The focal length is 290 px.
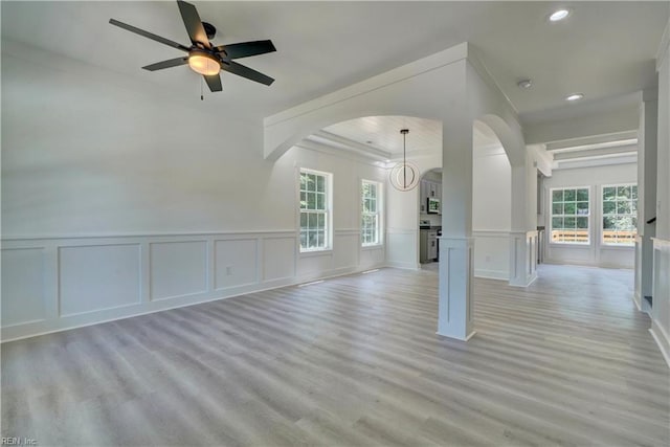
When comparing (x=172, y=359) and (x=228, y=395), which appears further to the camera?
(x=172, y=359)

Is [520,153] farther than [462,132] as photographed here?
Yes

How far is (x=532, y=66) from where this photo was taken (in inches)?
122

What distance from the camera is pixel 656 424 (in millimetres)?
1631

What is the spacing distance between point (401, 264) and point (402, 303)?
3.37 meters

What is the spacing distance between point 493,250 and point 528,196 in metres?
1.25

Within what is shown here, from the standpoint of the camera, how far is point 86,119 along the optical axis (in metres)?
3.20

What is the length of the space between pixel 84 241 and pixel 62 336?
38.2 inches

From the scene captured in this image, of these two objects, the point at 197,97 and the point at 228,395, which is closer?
the point at 228,395

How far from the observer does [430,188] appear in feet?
29.5

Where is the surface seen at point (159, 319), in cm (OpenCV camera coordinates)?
(-204, 112, 342)

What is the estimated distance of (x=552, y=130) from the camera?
4930 millimetres

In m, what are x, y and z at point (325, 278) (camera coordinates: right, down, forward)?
(-0.20, 1.12, 5.92)

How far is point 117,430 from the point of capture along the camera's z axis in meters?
1.60

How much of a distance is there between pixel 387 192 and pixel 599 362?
563 cm

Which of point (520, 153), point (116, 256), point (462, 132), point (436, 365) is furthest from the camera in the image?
point (520, 153)

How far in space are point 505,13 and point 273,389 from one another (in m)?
3.30

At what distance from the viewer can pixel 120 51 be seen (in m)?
2.92

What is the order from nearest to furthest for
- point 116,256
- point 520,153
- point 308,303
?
point 116,256 < point 308,303 < point 520,153

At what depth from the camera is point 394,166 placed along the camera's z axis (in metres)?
7.35

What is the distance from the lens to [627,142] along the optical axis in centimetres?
614

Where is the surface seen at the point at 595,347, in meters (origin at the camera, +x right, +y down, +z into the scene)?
(2.33, 1.11, 2.64)

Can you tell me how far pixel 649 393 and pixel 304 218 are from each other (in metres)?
4.82
